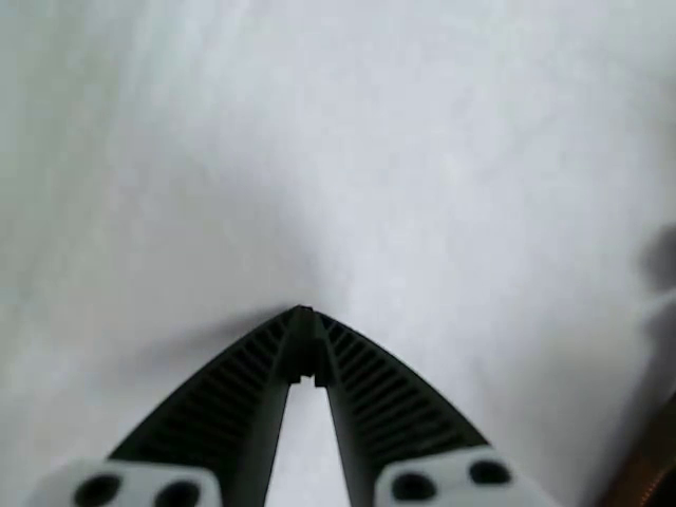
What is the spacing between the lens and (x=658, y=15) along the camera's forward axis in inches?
4.86

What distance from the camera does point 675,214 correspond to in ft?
0.421

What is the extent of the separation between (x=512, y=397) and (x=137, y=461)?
9.5cm

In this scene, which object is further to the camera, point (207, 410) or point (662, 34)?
point (662, 34)

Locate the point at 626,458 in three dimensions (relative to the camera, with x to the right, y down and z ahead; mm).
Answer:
(80, 57, 133)

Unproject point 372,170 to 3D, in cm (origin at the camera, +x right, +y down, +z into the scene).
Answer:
(0.9, -2.1, 12.1)

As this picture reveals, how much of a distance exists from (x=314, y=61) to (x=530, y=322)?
0.087m

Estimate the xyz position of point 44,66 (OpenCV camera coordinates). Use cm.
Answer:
(-6.8, -4.4, 11.1)

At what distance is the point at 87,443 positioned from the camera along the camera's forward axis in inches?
4.73

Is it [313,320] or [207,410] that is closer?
[207,410]

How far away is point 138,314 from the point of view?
11.8 centimetres

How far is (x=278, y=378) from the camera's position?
0.343 ft

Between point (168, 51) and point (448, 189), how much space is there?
2.99 inches

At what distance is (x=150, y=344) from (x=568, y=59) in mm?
128

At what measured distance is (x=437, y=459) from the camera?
77mm

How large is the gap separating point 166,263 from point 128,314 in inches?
0.62

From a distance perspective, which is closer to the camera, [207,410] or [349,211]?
[207,410]

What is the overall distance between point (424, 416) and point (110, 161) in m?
0.091

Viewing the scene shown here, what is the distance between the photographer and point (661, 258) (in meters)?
0.129

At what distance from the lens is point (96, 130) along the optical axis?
114mm

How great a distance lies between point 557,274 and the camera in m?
0.127
